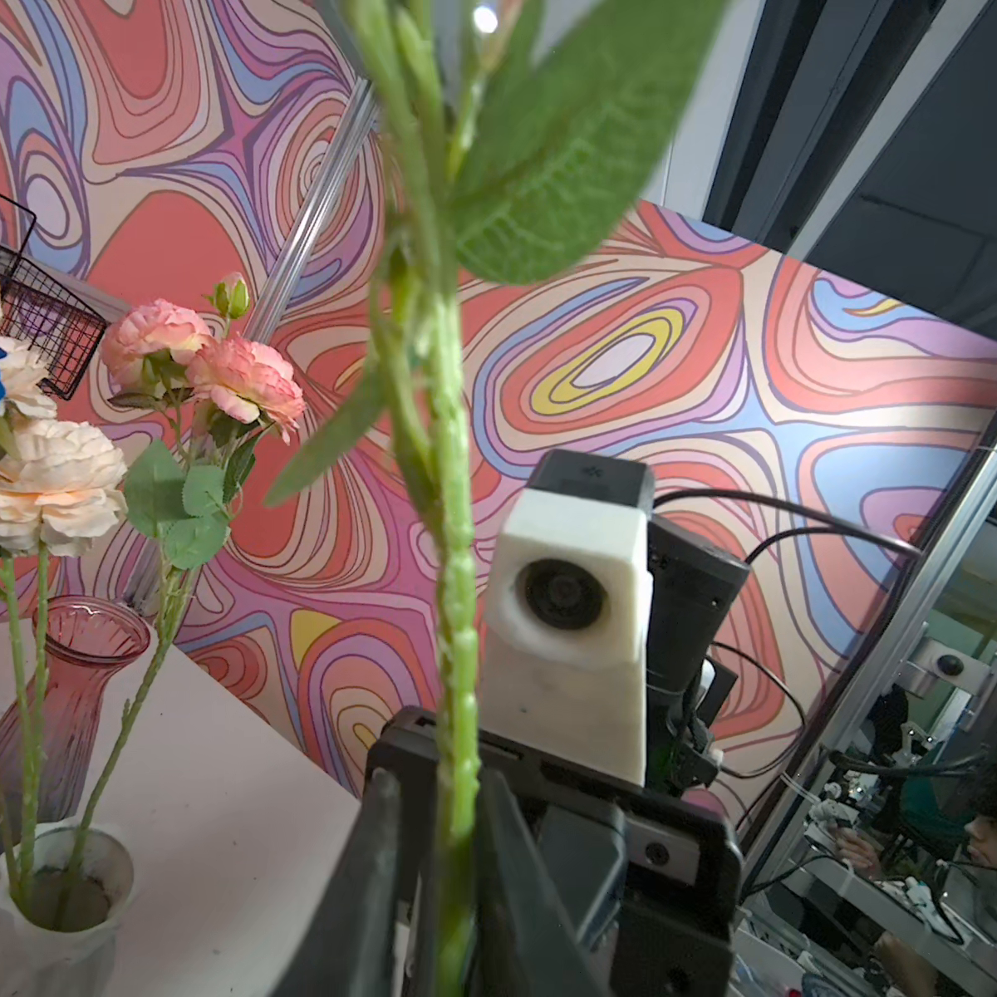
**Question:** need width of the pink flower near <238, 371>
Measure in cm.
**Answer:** around 4.9 centimeters

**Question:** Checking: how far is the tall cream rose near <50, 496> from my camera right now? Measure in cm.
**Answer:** around 26.0 centimeters

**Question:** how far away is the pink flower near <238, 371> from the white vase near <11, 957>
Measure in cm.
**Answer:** around 29.5 centimeters

